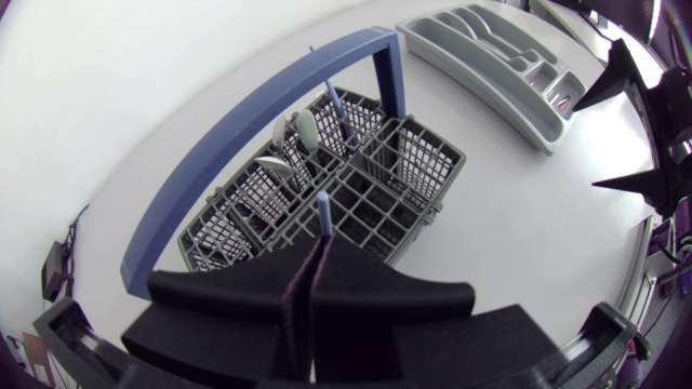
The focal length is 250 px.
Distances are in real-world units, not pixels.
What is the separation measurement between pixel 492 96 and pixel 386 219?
0.287 meters

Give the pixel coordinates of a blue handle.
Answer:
(322, 215)

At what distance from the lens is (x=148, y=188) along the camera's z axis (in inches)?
15.40

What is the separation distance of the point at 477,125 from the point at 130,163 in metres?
0.739

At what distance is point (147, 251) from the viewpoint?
0.265ft

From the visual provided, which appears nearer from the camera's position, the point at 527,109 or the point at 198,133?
the point at 527,109

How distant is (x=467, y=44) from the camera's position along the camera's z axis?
359 millimetres

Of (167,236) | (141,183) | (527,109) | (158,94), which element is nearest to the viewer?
(167,236)

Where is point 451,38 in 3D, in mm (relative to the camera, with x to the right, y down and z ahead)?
(224, -268, 383)

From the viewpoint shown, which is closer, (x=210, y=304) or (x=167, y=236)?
(x=210, y=304)

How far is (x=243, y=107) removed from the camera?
96 millimetres

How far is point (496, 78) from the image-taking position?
344 mm

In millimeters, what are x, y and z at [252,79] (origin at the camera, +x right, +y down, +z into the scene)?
(-181, -210, 481)

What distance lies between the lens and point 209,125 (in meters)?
0.436

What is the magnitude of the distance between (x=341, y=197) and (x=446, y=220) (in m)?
0.160

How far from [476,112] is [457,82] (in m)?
0.075

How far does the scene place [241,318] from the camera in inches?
1.50

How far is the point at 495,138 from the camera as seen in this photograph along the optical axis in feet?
1.002
